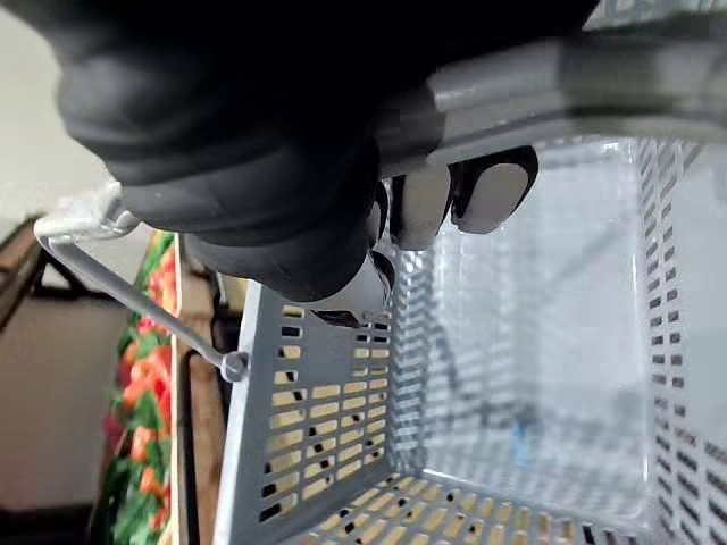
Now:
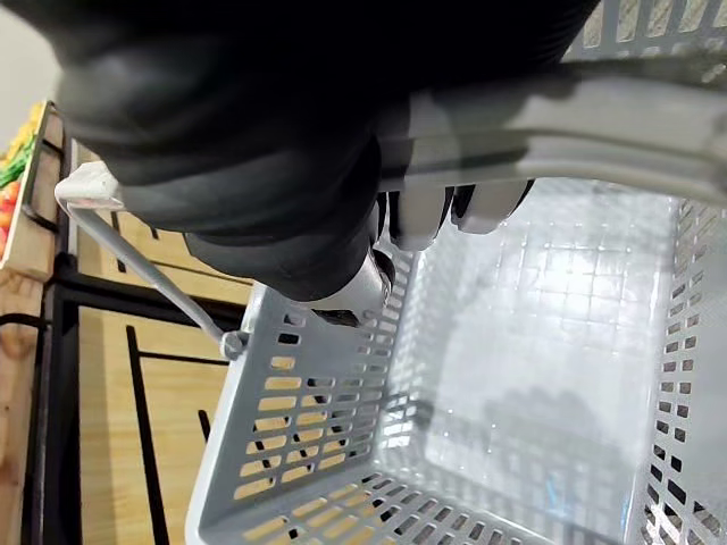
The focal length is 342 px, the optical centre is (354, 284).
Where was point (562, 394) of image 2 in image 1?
out of view
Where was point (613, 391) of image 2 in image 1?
out of view
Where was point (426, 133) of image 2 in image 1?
moved
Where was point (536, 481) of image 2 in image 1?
out of view
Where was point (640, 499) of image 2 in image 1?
out of view
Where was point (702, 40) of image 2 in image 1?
out of view
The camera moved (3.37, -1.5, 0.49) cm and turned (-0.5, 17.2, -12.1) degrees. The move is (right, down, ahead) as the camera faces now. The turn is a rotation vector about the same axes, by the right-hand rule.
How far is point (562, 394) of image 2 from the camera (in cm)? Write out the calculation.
In image 1: out of view, so can't triangulate
Depth ≈ 27.8 cm
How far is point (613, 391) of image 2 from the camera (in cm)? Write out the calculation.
In image 1: out of view, so can't triangulate
Depth ≈ 26.1 cm
